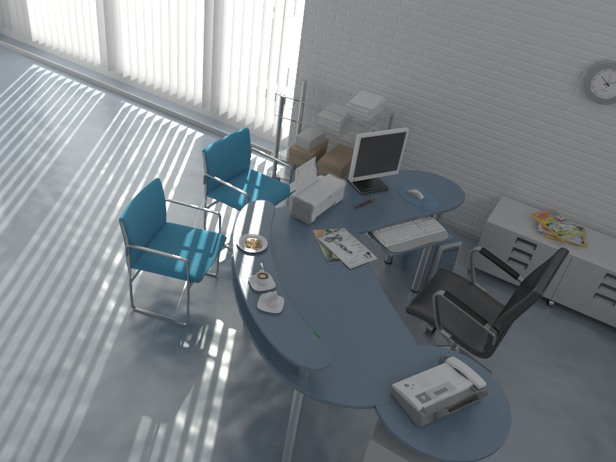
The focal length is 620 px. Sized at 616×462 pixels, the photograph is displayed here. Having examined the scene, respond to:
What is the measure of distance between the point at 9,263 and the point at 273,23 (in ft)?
9.09

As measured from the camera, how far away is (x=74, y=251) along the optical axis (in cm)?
432

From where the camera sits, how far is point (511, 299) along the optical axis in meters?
3.47

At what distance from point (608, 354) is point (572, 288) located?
19.4 inches

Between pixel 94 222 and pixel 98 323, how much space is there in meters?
1.06

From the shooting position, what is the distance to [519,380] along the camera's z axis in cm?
389

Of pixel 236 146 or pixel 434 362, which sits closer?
pixel 434 362

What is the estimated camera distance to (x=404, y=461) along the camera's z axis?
2.64m

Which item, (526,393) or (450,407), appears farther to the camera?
(526,393)

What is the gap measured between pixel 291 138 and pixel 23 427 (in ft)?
10.8

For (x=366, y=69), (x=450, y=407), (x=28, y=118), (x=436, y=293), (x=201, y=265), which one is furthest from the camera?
(x=28, y=118)

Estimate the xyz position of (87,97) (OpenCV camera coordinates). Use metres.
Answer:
(-2.22, -1.34, 6.18)

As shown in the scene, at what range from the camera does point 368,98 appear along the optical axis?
4704 millimetres

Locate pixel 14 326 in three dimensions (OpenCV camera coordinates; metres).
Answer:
(-1.78, 0.58, 3.71)

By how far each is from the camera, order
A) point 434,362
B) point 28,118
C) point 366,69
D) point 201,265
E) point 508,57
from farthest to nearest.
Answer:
point 28,118
point 366,69
point 508,57
point 201,265
point 434,362

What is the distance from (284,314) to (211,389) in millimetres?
994

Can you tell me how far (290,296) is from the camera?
3.13m

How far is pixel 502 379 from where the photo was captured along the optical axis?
388 centimetres

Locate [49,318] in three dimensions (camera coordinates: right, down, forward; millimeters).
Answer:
(-1610, 542, 3802)

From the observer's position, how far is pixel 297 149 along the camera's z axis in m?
5.02

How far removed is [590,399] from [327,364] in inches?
83.8

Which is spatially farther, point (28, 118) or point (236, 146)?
point (28, 118)

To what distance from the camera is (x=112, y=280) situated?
4136 mm
